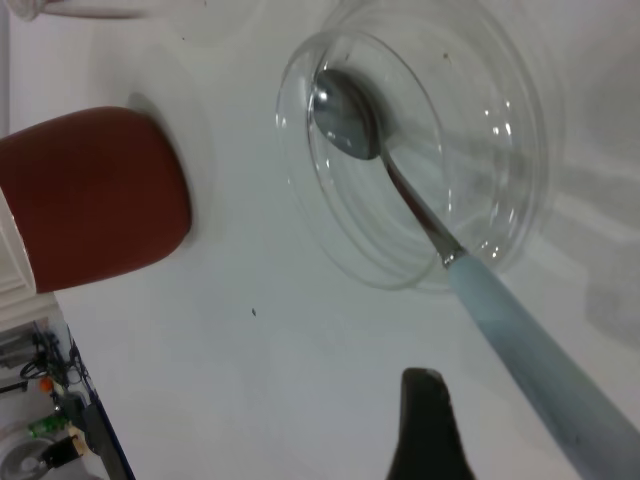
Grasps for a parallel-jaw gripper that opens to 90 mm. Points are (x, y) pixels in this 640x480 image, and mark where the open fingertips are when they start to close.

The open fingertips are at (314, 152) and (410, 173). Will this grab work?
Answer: No

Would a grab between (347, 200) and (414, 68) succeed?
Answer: No

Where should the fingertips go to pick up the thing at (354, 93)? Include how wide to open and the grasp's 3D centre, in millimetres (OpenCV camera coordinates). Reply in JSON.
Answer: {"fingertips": [[328, 29], [372, 193]], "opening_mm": 53, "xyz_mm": [12, -43, 196]}

